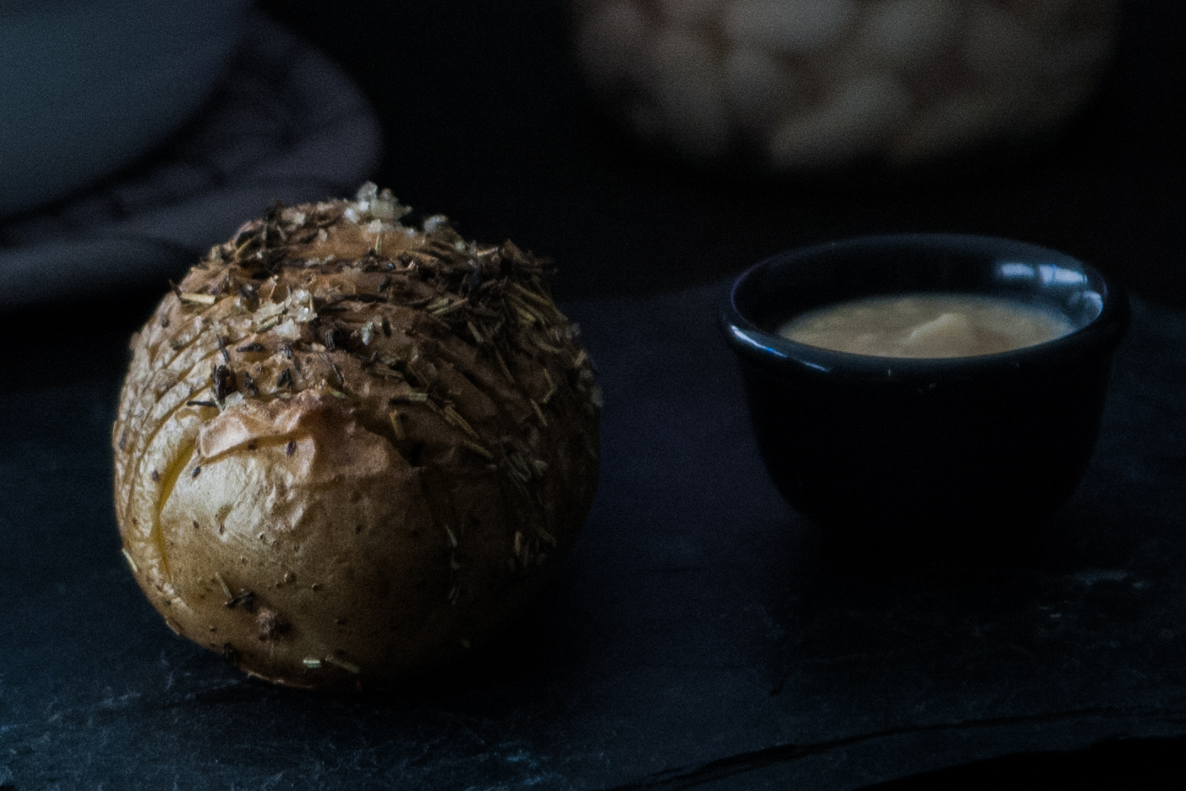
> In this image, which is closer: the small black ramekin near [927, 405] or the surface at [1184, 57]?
the small black ramekin near [927, 405]
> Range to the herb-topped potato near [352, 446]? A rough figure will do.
about 558mm
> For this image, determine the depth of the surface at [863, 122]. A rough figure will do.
about 704mm
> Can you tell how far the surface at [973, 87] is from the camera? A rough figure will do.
about 706mm
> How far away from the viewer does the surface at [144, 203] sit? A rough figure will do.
about 704mm
